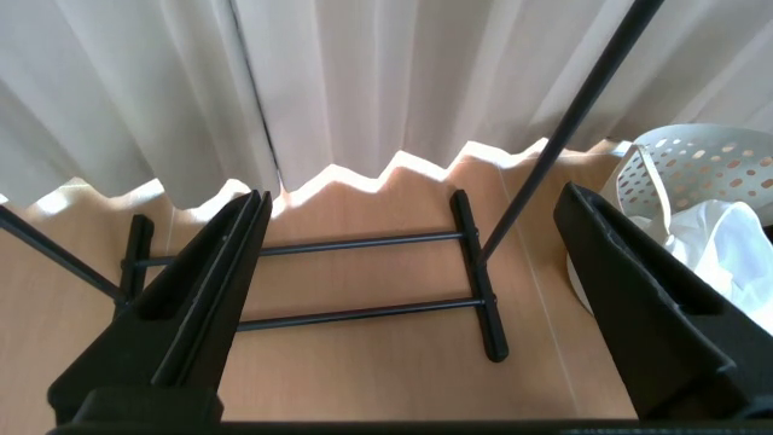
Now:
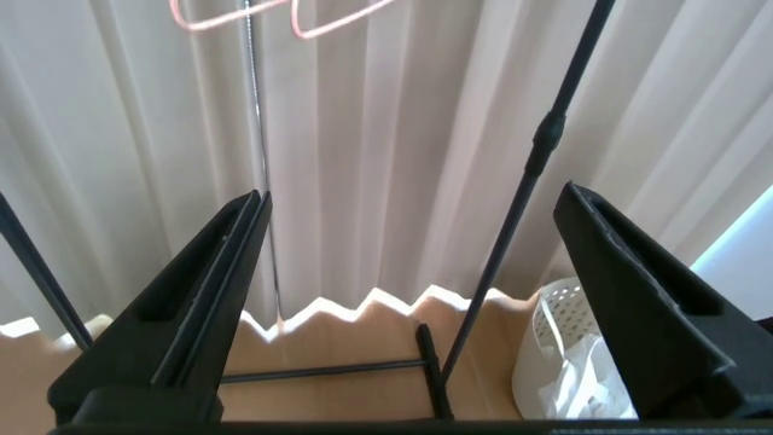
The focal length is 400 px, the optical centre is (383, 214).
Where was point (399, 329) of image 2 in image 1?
[430, 196]
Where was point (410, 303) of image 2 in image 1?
[444, 166]
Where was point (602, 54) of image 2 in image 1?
out of view
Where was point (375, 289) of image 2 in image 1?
[399, 152]
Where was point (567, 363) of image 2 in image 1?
[673, 239]
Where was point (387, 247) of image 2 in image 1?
[415, 87]
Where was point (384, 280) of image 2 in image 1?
[411, 141]
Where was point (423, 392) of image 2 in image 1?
[459, 269]
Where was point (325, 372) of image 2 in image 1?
[341, 246]
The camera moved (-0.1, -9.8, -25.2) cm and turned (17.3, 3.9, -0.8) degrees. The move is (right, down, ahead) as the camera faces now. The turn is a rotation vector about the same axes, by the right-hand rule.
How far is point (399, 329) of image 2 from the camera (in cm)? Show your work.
Match in image 1: (430, 196)
Lens distortion: small
With the camera's turn undone = (430, 196) rotated by (-17.3, -3.9, 0.8) degrees = (403, 319)
Shift in y = 319 - 329 = -10 px
Pixels from centre = 319 - 214 = 105 px
Depth = (focal length * move down - pixels from centre * move ahead) / shift = (400 * (-9.8) - 105 * (-25.2)) / (-10) = (-3920 - (-2646)) / (-10) = -1274 / (-10) = 127.4 cm
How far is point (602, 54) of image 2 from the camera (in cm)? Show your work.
Match in image 1: out of view, so can't triangulate
Estimated depth: about 80.7 cm
